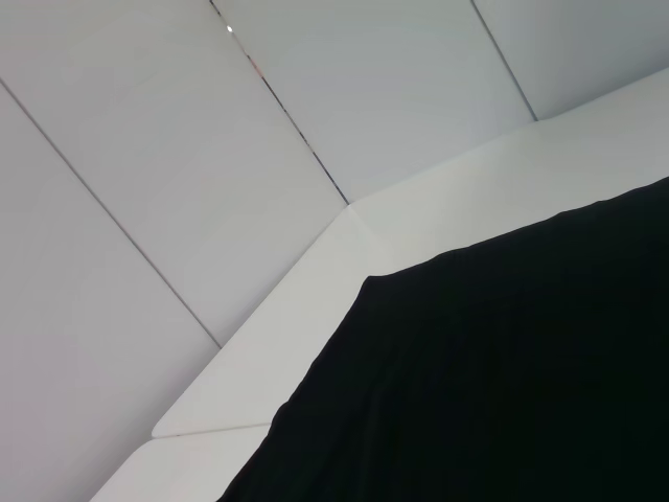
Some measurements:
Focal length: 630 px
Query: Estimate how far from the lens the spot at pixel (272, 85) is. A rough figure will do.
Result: 1104 mm or so.
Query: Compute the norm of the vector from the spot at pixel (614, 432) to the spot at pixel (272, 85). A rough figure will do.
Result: They're about 878 mm apart.
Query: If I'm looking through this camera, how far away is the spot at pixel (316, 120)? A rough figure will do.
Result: 1113 mm, roughly.
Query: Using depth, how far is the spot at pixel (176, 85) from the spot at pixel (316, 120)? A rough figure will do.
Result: It comes to 244 mm.
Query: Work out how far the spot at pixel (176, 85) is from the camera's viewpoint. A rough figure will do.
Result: It's 1004 mm away.
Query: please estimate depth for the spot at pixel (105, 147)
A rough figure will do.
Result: That's 913 mm.
